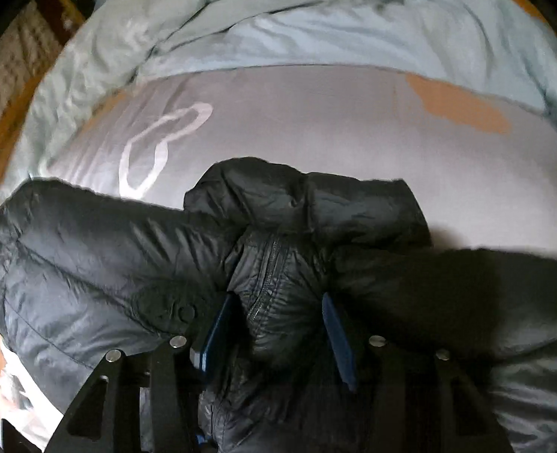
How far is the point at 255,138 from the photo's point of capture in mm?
181

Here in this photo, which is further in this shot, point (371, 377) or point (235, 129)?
point (235, 129)

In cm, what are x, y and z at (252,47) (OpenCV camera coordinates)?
(-3.3, -23.1, 22.9)

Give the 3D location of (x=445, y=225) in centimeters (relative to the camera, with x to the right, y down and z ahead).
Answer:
(10.2, -0.2, 11.3)

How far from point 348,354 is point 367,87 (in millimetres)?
214

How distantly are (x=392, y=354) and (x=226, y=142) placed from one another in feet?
0.63

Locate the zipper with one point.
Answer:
(268, 271)

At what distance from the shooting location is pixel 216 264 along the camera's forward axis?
0.12 metres

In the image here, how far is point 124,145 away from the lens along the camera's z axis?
9.08 inches

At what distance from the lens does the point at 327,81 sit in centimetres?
19.1

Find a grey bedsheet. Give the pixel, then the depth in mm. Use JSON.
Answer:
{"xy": [317, 129], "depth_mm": 168}

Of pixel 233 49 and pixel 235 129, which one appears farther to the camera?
pixel 233 49

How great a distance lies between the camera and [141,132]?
23.3 centimetres

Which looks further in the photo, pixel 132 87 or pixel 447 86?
pixel 132 87

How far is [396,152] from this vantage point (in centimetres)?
14.0

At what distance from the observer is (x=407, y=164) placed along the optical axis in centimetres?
13.4

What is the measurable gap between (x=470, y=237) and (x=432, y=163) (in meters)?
0.06

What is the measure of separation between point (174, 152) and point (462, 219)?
244 mm

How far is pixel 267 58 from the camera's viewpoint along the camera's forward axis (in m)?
0.22

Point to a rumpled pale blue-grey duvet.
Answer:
(279, 28)
